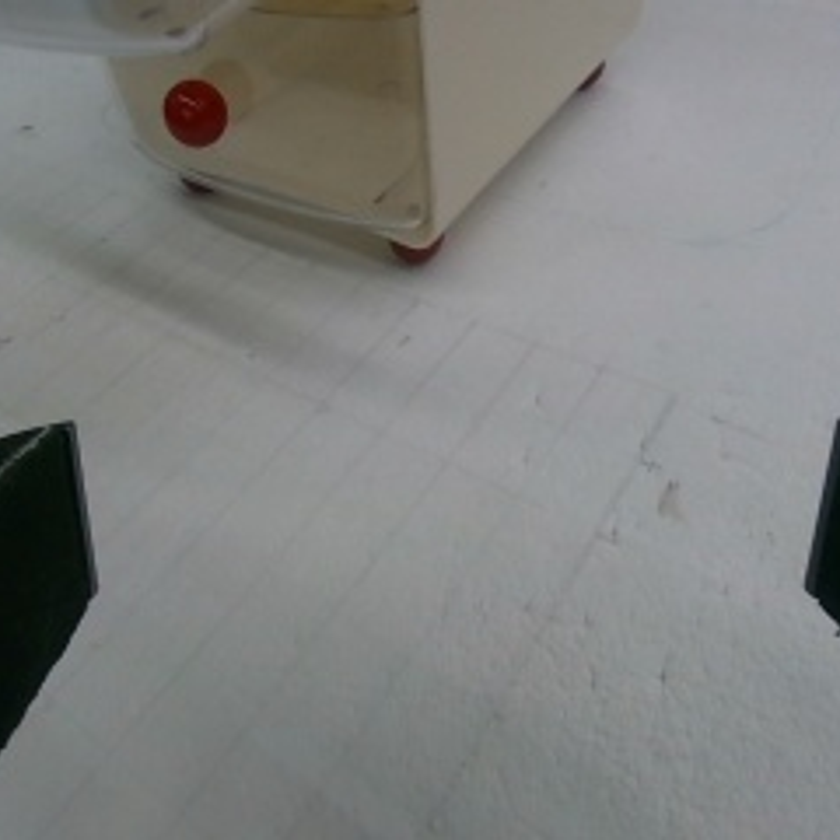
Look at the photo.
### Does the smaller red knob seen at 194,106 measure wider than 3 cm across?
no

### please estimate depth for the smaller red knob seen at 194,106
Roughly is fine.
roughly 20 cm

